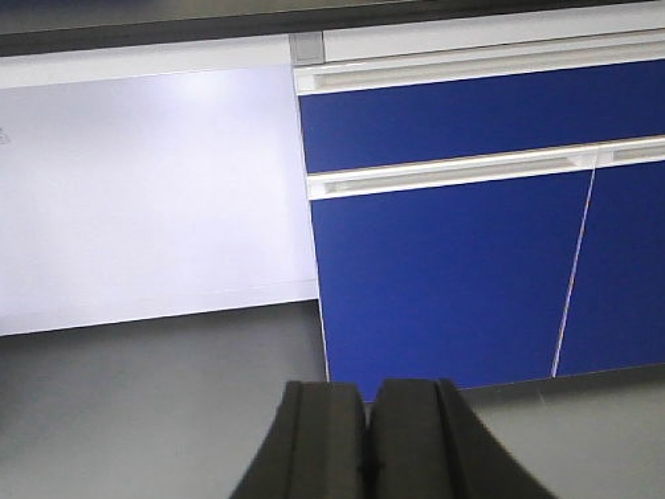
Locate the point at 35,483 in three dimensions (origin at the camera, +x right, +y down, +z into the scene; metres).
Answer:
(-0.507, 0.402, 1.160)

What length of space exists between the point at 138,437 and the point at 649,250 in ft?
3.040

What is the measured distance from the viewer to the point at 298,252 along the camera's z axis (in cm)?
140.9

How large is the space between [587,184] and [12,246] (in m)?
1.074

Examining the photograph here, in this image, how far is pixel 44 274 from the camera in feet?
4.526

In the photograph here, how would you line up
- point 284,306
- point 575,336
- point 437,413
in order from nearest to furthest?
point 437,413, point 575,336, point 284,306

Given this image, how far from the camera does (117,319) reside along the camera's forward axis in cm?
147.2

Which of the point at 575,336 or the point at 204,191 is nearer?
the point at 575,336

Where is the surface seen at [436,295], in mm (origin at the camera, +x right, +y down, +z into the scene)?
(158, 71, 988)

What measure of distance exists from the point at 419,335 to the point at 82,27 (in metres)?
0.637

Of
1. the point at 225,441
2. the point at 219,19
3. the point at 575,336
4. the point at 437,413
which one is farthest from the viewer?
the point at 225,441

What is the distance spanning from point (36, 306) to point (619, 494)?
1.179m

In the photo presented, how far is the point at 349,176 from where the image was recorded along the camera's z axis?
85.0cm

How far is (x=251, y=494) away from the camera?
0.084 m

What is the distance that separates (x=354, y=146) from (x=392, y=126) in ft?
0.176

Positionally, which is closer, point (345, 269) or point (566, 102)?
point (566, 102)

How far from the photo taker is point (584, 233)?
3.057ft

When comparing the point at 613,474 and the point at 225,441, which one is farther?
the point at 225,441

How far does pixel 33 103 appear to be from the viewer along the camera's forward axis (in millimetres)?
1164

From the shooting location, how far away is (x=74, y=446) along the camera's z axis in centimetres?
121.5

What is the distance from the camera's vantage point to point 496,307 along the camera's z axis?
101.2 cm

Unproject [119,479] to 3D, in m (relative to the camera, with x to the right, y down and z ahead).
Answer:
(-0.362, 0.395, 1.150)
